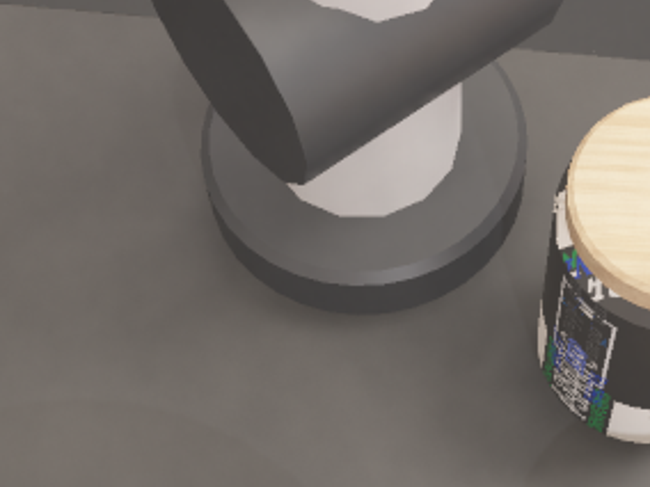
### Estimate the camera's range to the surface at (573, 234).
49.6 centimetres

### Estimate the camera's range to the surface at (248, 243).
60.4 centimetres

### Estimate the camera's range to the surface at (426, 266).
59.3 centimetres

